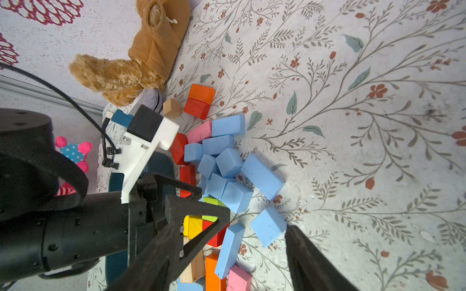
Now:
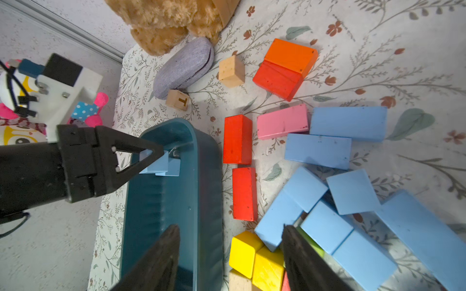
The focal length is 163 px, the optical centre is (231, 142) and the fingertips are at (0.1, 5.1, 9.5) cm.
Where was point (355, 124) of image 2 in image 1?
[229, 126]
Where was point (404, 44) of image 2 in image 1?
[248, 78]
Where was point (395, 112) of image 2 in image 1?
[248, 115]
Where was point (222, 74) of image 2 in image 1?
[165, 111]
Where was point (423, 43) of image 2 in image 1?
[254, 77]
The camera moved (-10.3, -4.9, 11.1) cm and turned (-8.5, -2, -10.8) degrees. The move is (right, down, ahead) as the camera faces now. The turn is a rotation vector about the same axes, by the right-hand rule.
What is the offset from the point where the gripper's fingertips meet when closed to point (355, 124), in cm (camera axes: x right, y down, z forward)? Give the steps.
In image 1: (229, 126)
Lens distortion: small
With the camera's turn undone = (229, 126) rotated by (8.5, 2, 10.8) degrees = (240, 102)
Parallax in x = 240 - 355 = -115 px
Pixels from centre = 240 - 231 = 9 px
Depth = (focal length * move right - pixels from centre * move ahead) / parallax = (163 * (-10.3) - 9 * 11.1) / (-115) = (-1678.9 - 99.9) / (-115) = -1778.8 / (-115) = 15.5 cm
Right of the camera = (x - centre x) * depth / focal length = (355 - 231) * 15.5 / 163 = 11.8 cm
Down from the camera = (y - centre y) * depth / focal length = (124 - 142) * 15.5 / 163 = -1.7 cm
From the fingertips = (right, down, depth) - fingertips = (11.8, -1.7, 15.5) - (0.1, 5.1, 9.5) = (11.7, -6.8, 6.0) cm
Between the fingers? no
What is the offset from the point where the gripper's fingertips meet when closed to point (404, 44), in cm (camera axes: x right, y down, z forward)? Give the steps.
In image 1: (248, 78)
Lens distortion: small
With the camera's turn undone = (248, 78) rotated by (8.5, 2, 10.8) degrees = (270, 53)
Parallax in x = 270 - 404 = -134 px
Pixels from centre = 270 - 231 = 39 px
Depth = (focal length * move right - pixels from centre * move ahead) / parallax = (163 * (-10.3) - 39 * 11.1) / (-134) = (-1678.9 - 432.9) / (-134) = -2111.8 / (-134) = 15.8 cm
Right of the camera ~ 16.9 cm
Down from the camera ~ -8.9 cm
From the fingertips = (right, down, depth) - fingertips = (16.9, -8.9, 15.8) - (0.1, 5.1, 9.5) = (16.8, -14.0, 6.3) cm
Between the fingers? no
